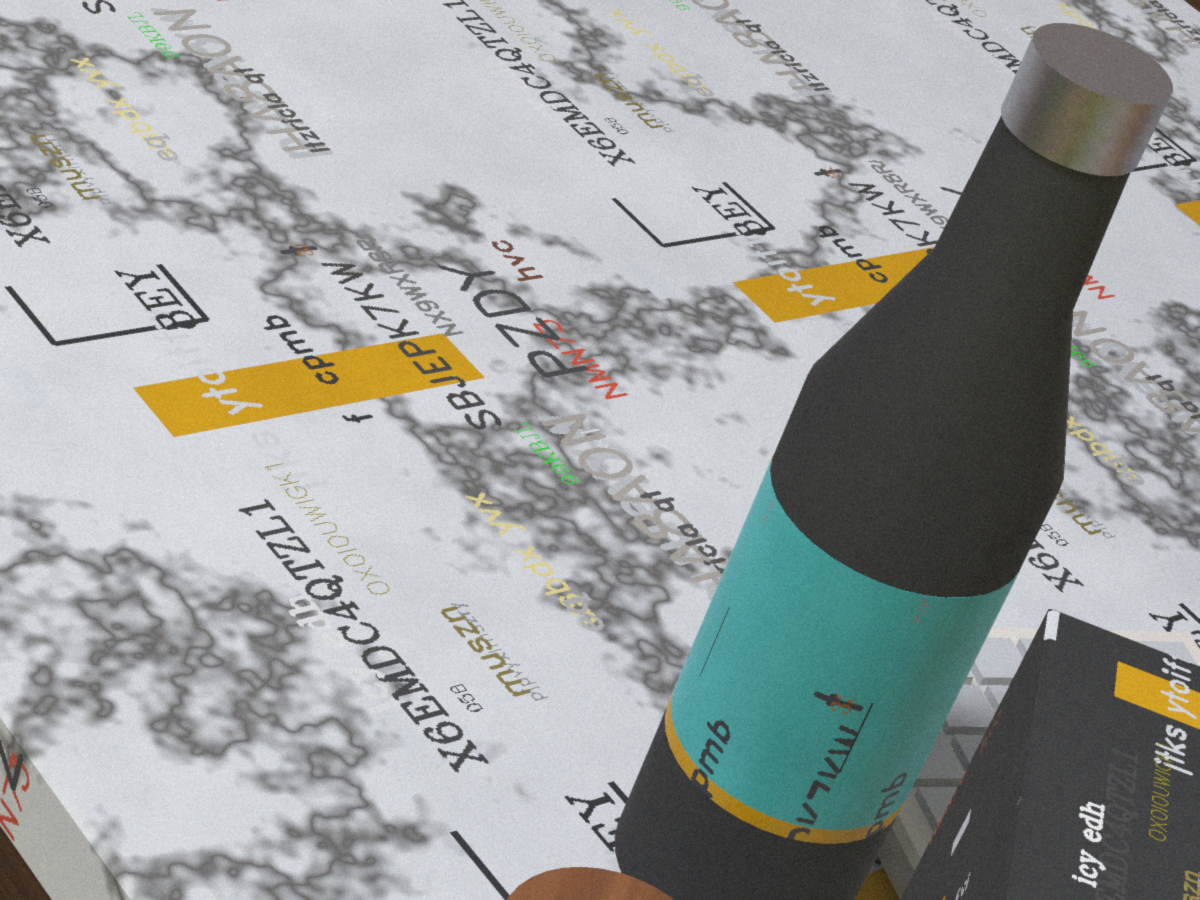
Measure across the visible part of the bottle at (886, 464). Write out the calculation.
Physical size ≈ 5.9 cm
Edge pixels: (788, 422), (1039, 530)
Size in pixels = sqrt((1039 - 788)^2 + (530 - 422)^2) = 273 px
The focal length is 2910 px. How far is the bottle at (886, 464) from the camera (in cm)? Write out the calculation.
Distance = focal length * physical size / size in pixels = 2910 * 5.9 / 273 = 62.9 cm
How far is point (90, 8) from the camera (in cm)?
94.7
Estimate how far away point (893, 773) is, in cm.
65.7
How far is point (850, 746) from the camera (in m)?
0.65
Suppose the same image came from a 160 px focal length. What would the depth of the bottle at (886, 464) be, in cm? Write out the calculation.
Distance = focal length * physical size / size in pixels = 160 * 5.9 / 273 = 3.5 cm
